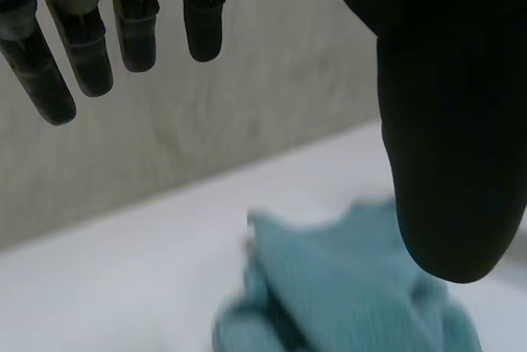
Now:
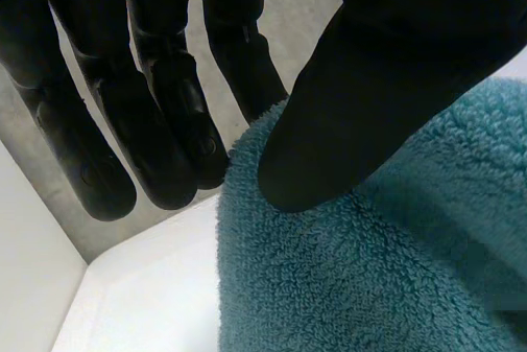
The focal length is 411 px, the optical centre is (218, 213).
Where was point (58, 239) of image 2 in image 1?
out of view
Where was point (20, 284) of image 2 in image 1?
out of view
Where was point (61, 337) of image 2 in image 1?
out of view
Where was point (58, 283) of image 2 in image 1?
out of view
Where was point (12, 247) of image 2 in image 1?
out of view
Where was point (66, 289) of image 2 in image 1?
out of view
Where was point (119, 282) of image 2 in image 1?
out of view
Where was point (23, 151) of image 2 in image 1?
out of view
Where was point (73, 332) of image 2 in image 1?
out of view
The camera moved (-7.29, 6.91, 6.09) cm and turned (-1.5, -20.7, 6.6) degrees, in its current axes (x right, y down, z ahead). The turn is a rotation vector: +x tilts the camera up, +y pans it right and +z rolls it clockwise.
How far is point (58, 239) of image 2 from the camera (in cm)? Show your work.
Same point in image 1: out of view, so can't triangulate
Depth by eye ≈ 68.8 cm
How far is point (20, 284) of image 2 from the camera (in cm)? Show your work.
Same point in image 1: out of view, so can't triangulate
Depth by eye ≈ 52.8 cm
